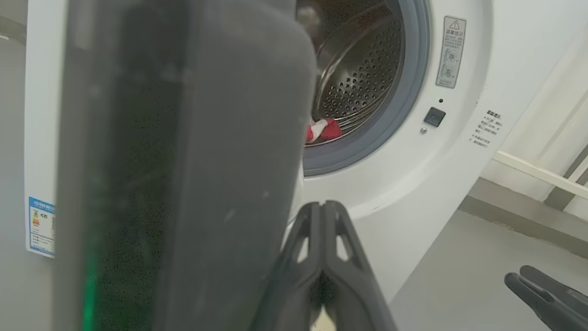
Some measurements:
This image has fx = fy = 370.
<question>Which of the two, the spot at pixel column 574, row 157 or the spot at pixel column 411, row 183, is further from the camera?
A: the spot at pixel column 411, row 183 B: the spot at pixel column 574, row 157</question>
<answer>B: the spot at pixel column 574, row 157</answer>
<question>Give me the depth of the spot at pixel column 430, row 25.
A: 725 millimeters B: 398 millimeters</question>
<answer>B: 398 millimeters</answer>
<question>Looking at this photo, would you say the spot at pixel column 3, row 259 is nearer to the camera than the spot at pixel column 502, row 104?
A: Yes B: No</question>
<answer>B: No</answer>
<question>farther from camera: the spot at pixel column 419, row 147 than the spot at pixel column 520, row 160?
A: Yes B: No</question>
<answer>B: No</answer>
